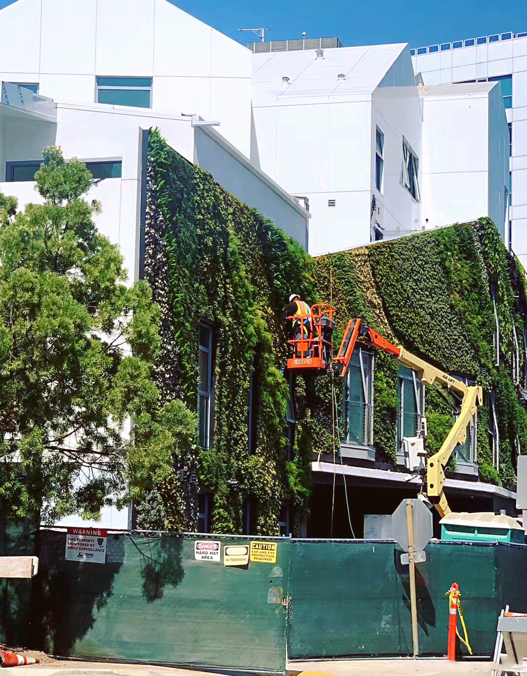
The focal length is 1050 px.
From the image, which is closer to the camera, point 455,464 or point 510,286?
point 455,464

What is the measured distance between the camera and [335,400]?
28.4m

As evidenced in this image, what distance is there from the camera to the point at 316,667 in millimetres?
16312

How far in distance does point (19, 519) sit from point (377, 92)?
2701 centimetres

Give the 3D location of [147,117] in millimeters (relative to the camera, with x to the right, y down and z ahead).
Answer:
(-2613, -4947, 23484)

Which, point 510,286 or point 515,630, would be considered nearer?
point 515,630

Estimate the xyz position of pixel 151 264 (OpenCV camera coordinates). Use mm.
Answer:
(-2233, -1458, 20766)

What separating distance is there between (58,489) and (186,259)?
719 cm

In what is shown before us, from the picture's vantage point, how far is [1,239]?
15.6 m

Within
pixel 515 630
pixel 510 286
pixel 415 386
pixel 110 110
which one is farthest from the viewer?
pixel 510 286

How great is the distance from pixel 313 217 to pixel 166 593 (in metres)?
23.7

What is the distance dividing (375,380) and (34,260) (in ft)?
53.9

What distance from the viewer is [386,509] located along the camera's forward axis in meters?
33.7

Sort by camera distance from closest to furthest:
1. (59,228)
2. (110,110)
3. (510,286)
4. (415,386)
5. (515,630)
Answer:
1. (515,630)
2. (59,228)
3. (110,110)
4. (415,386)
5. (510,286)

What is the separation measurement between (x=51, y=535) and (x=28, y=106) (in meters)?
9.36

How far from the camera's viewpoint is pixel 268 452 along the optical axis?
80.6ft

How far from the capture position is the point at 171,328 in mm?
20875

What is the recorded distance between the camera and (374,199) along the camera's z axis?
38656 mm

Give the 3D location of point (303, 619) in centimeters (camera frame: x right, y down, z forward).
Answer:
(64, 450, 1669)

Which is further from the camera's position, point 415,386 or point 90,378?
point 415,386

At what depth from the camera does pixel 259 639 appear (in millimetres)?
16000

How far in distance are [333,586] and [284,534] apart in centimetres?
873

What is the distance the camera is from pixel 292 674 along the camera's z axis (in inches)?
623
